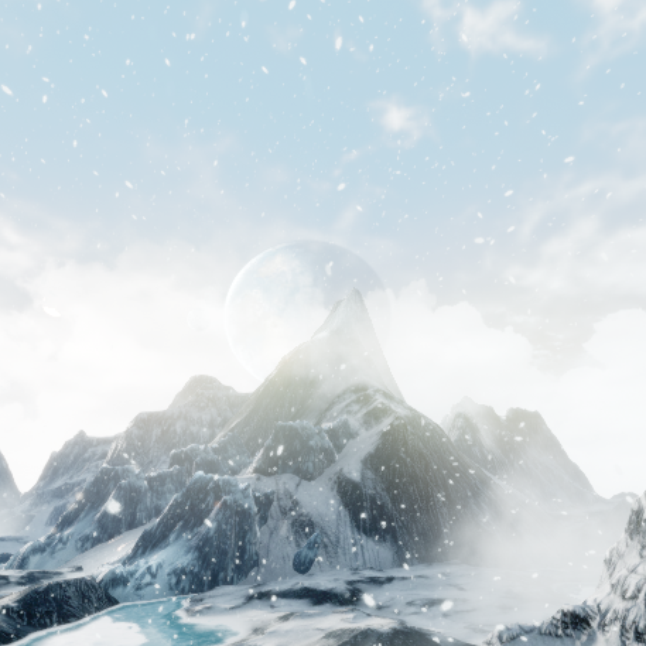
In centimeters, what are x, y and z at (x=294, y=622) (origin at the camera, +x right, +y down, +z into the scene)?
(-85, 933, 1338)

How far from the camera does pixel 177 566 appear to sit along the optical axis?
73.3 ft

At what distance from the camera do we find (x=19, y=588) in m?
22.2

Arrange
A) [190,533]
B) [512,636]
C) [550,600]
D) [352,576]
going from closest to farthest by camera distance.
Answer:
1. [512,636]
2. [550,600]
3. [352,576]
4. [190,533]

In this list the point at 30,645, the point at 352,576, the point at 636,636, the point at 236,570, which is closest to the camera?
the point at 636,636

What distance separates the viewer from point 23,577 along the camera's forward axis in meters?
24.2

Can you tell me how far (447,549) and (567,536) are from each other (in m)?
15.1

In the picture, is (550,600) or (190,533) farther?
(190,533)

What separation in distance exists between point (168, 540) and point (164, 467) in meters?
54.6

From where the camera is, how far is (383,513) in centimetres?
2772

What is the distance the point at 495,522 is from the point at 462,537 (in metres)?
3.01

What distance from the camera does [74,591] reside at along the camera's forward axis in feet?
58.6

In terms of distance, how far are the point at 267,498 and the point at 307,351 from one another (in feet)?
99.0

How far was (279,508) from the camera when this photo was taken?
28556mm

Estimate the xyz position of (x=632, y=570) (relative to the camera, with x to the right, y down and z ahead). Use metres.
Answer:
(6.28, 5.09, 8.60)

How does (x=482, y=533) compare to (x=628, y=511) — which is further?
(x=628, y=511)

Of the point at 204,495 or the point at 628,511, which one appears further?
the point at 628,511

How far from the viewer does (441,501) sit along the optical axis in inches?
1124

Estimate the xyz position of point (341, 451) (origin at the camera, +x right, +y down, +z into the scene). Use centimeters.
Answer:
(152, 1065, 3553)

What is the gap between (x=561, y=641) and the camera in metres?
8.07

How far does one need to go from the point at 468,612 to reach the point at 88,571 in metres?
23.5

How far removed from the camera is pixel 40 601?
54.1 feet

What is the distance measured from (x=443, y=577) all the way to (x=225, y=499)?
42.0 feet
